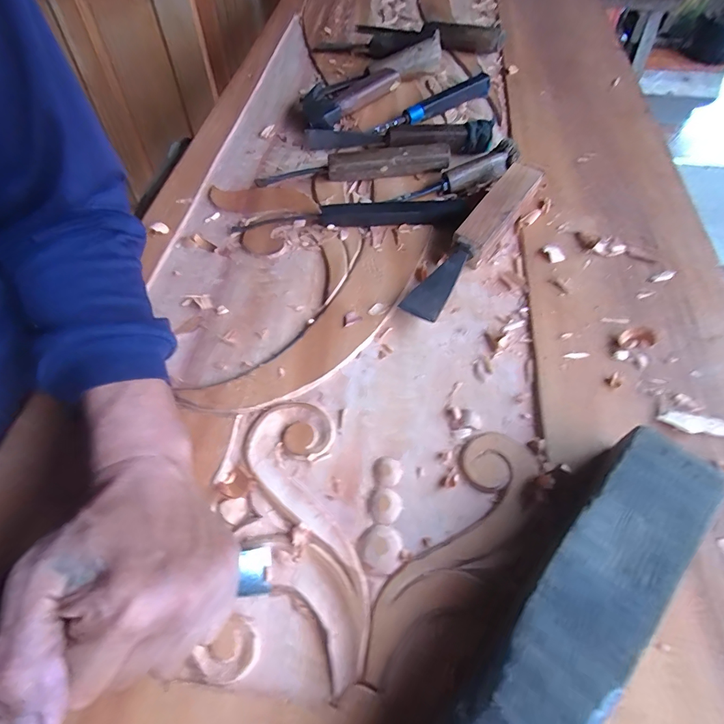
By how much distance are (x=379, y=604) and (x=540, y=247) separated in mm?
347

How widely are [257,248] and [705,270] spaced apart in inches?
17.21

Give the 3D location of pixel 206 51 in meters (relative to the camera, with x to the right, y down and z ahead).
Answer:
(-0.482, -0.964, 1.243)

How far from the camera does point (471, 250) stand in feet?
1.238

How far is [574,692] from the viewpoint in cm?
18.8

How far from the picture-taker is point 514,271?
387mm

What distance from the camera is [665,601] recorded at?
0.681 feet

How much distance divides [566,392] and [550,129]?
38.0 cm

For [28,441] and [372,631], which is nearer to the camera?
[372,631]

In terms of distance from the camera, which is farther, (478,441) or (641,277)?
(641,277)

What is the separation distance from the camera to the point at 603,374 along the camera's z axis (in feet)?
1.058

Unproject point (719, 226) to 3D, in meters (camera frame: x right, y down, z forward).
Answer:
(0.394, -0.150, 0.442)

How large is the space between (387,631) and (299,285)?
28.9 cm

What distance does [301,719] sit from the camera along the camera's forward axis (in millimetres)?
219

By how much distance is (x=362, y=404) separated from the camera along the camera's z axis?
0.321 m

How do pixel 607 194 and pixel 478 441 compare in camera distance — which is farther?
pixel 607 194

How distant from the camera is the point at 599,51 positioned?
622 mm

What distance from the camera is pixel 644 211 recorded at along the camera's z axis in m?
0.413

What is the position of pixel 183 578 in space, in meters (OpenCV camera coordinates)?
(-0.087, 0.106, 0.196)

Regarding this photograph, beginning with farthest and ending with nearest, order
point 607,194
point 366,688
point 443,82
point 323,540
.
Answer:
1. point 443,82
2. point 607,194
3. point 323,540
4. point 366,688

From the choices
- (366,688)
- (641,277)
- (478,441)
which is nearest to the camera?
(366,688)

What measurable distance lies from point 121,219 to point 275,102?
0.369 meters

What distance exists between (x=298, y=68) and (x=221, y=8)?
864mm
